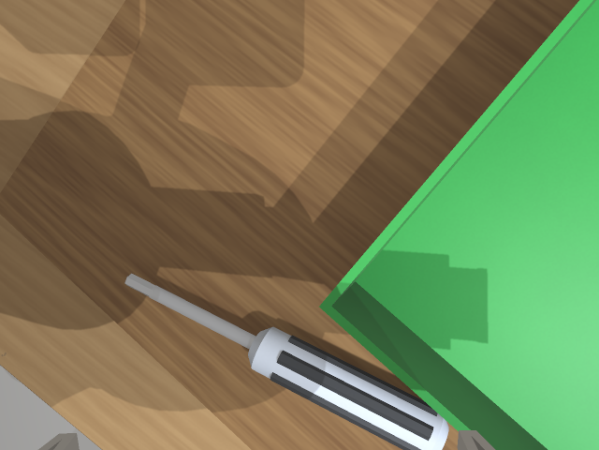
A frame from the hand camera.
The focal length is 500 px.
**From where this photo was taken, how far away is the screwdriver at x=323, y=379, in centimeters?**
Approximately 14.8 centimeters.

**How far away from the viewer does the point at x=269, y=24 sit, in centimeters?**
Approximately 16.5 centimeters.

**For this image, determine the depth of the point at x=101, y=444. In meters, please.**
Approximately 0.189 meters.

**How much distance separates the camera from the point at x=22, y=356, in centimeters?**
Approximately 19.6 centimeters.

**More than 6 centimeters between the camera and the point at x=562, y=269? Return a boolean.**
True

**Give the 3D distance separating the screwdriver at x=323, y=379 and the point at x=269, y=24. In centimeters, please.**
Approximately 11.5 centimeters.

